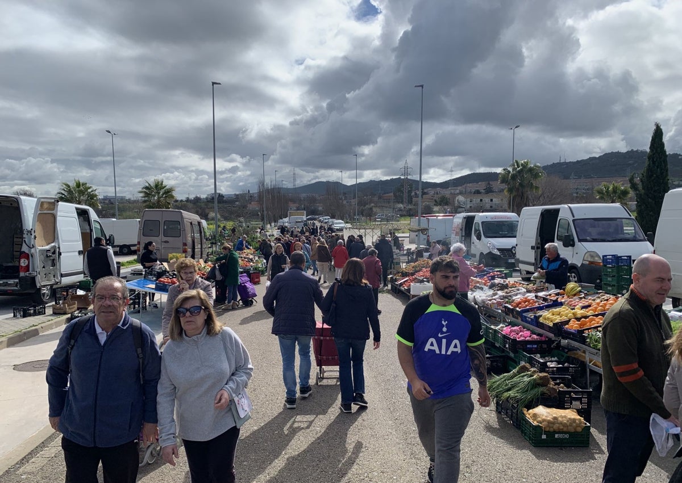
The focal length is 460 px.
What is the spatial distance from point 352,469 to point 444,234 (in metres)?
27.3

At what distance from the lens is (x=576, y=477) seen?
4.04m

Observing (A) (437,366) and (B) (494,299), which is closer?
(A) (437,366)

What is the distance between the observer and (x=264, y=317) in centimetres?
1122

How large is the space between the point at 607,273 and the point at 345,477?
775 cm

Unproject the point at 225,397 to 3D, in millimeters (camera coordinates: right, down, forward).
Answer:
(-737, 996, 2955)

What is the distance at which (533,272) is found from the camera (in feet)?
50.8

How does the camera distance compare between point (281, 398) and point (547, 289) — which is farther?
point (547, 289)

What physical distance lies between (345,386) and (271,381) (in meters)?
1.52

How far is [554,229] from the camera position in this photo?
15523 millimetres

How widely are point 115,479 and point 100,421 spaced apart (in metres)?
0.42

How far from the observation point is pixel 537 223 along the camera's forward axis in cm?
1522

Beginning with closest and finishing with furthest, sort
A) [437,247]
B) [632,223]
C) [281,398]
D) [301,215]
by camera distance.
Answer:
[281,398] → [632,223] → [437,247] → [301,215]

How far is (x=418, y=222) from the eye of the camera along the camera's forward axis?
30.2 meters

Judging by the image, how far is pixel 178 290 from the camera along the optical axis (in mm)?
5266

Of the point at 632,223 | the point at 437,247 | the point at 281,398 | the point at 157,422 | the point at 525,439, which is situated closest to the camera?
the point at 157,422

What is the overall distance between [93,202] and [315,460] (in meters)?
42.0

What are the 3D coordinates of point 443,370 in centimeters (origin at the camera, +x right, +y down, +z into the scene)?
(75, 95, 341)

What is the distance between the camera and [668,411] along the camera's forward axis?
9.30 feet

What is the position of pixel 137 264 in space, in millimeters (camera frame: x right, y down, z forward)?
(-10956, 1256, 25016)

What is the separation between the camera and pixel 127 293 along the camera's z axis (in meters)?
3.05

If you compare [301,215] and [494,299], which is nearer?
[494,299]

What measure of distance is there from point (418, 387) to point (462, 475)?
1313 mm
